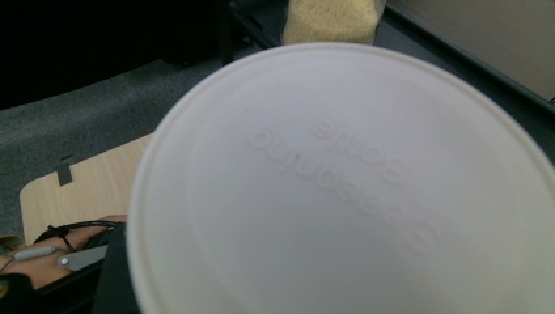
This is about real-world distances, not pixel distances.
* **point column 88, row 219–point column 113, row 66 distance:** 109 cm
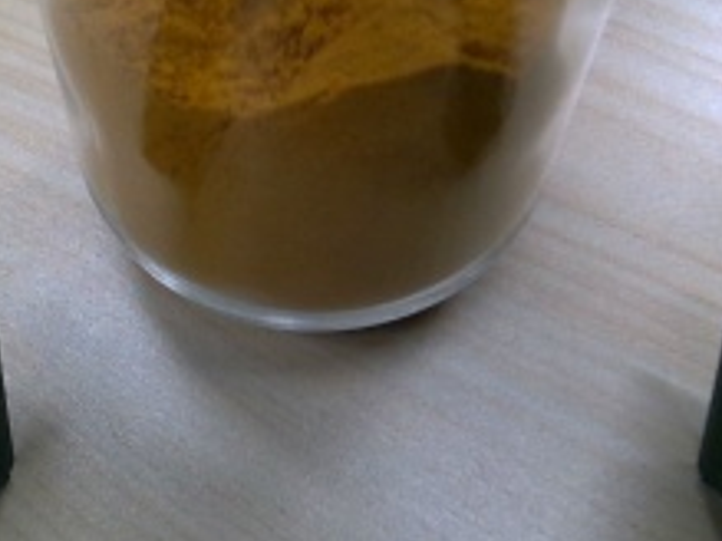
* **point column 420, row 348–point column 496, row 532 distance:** 3 cm
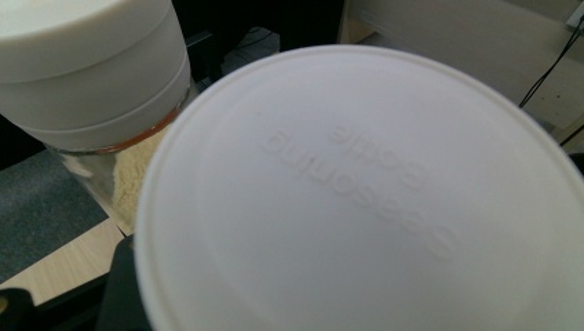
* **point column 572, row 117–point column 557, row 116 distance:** 6 cm
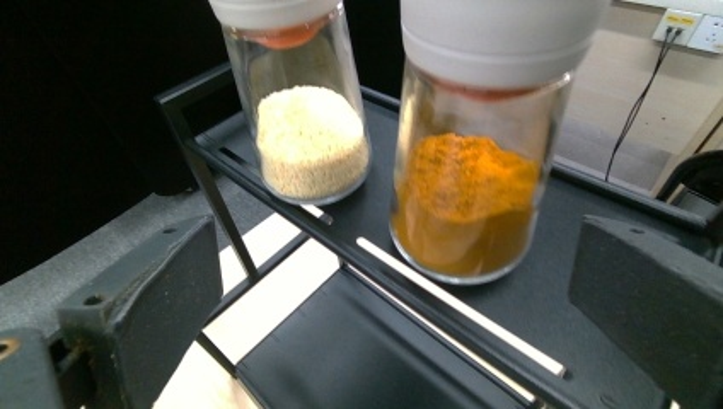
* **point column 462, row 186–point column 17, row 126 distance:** 131 cm
